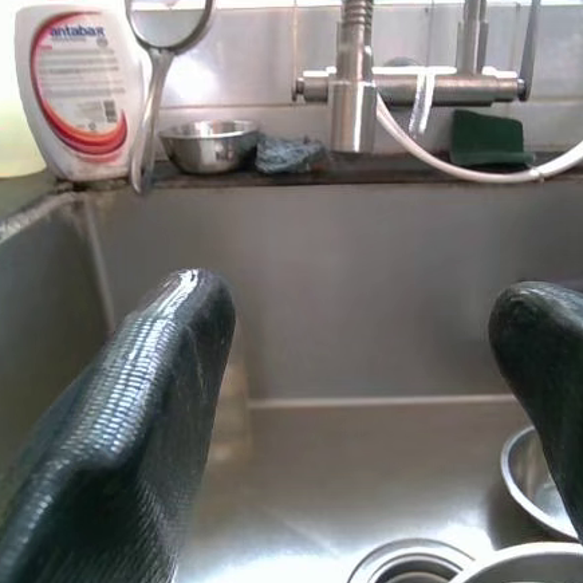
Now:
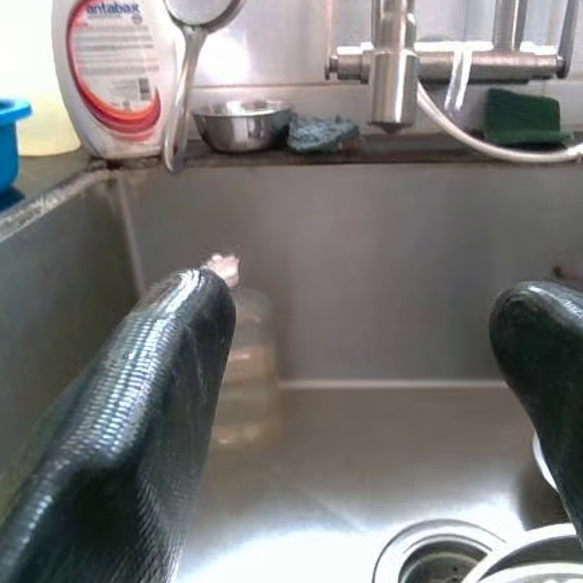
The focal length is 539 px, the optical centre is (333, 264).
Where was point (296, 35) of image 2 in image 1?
[264, 57]
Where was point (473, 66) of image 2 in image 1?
[437, 89]
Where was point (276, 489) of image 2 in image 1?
[247, 512]
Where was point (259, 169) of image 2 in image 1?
[227, 190]
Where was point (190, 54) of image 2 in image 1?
[157, 76]
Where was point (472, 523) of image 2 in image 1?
[443, 542]
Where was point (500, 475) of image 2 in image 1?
[470, 493]
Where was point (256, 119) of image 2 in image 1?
[224, 141]
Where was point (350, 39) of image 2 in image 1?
[316, 62]
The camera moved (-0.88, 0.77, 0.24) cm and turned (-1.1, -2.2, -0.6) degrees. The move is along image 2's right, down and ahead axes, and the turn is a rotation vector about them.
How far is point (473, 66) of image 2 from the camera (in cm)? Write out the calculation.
In image 1: (437, 89)
Lens distortion: small
Without the rotation = (437, 89) rotated by (1.1, 2.2, 0.6) degrees = (461, 77)
Parallax in x = 461 - 473 = -12 px
Pixels from centre = 461 - 333 = 128 px
Depth = (focal length * move right - pixels from centre * move ahead) / parallax = (539 * (-0.88) - 128 * 0.24) / (-12) = (-474.32 - 30.72) / (-12) = -505.04 / (-12) = 42.1 cm
